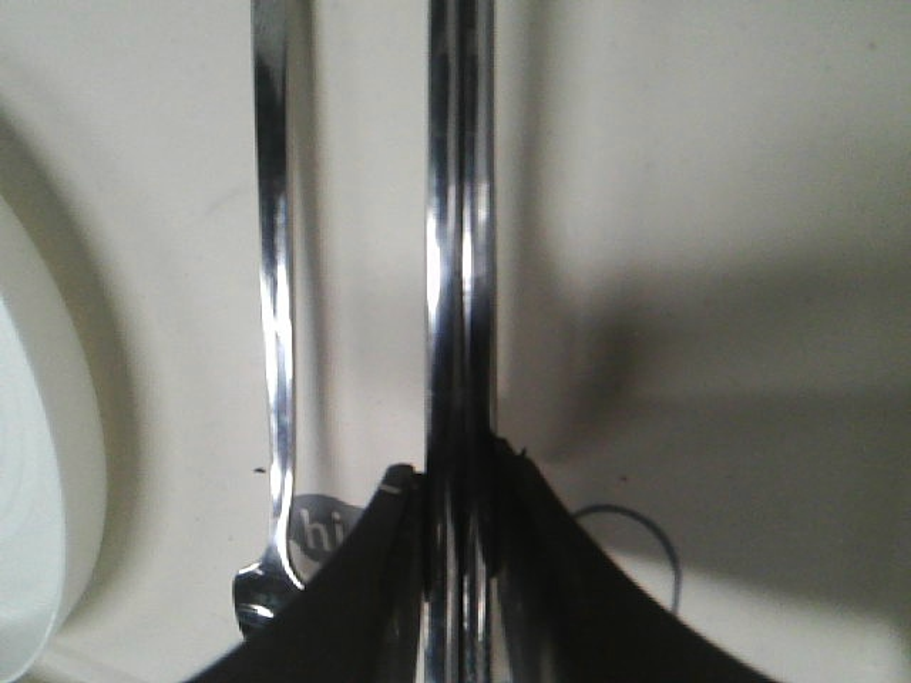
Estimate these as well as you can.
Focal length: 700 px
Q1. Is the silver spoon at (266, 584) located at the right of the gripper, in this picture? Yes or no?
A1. No.

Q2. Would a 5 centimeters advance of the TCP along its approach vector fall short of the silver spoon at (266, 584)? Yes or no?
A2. No.

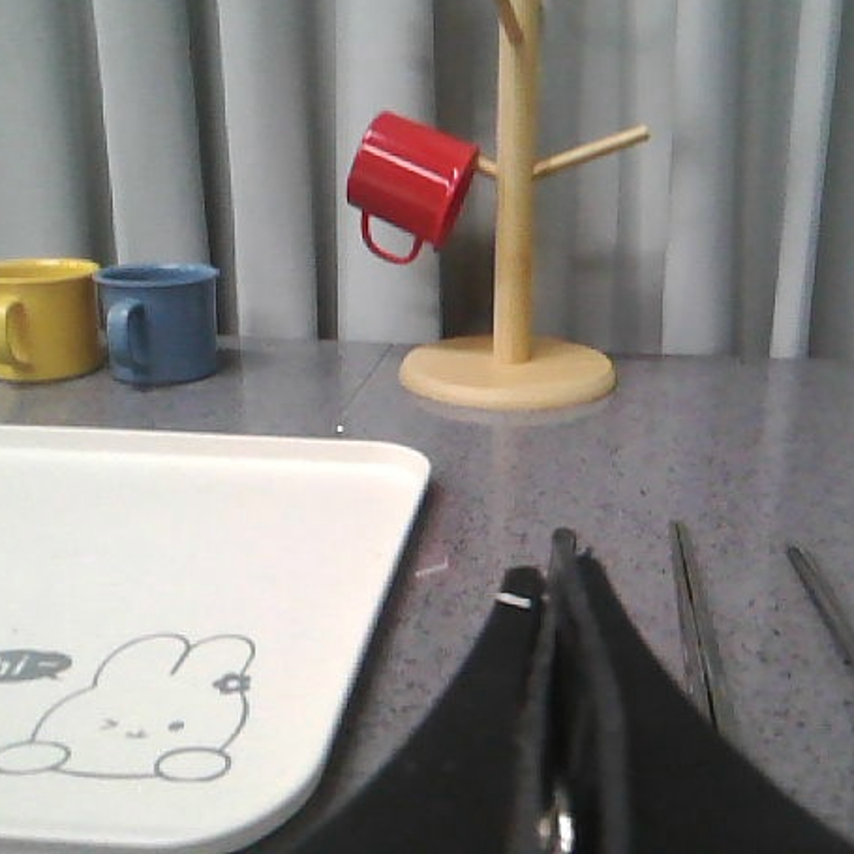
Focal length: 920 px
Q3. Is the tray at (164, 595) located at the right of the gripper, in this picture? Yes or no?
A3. No.

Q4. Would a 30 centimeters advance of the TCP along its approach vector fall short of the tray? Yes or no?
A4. No.

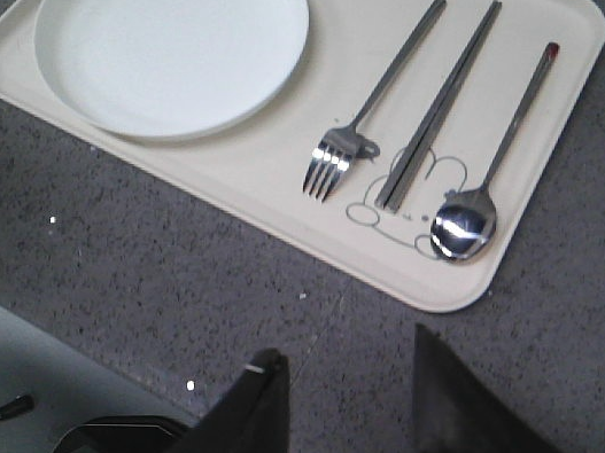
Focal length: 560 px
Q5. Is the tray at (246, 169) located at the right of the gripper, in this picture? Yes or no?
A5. No.

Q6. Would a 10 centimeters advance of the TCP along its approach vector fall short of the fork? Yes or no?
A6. Yes.

